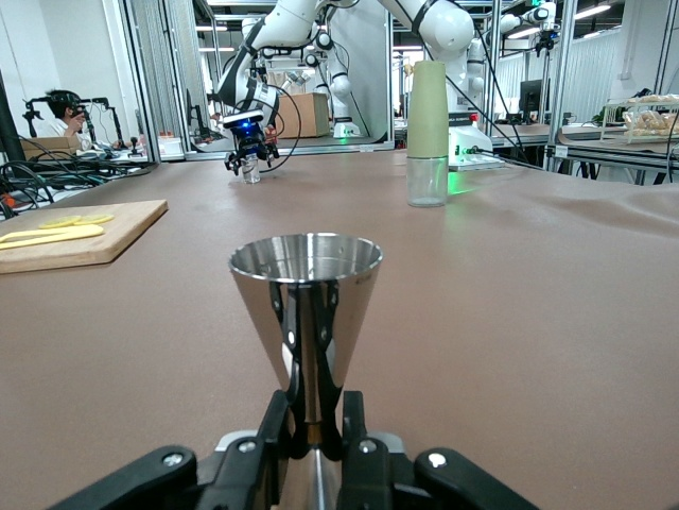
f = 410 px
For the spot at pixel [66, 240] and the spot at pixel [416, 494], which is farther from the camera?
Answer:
Between the spot at pixel [66, 240] and the spot at pixel [416, 494], the one lying at greater depth is the spot at pixel [66, 240].
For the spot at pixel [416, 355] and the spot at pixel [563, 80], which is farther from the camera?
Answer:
Between the spot at pixel [416, 355] and the spot at pixel [563, 80], the one lying at greater depth is the spot at pixel [563, 80].
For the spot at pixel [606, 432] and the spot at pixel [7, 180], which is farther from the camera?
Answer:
Between the spot at pixel [606, 432] and the spot at pixel [7, 180], the one lying at greater depth is the spot at pixel [7, 180].
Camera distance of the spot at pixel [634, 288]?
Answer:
The spot at pixel [634, 288] appears at a camera distance of 36.2cm.
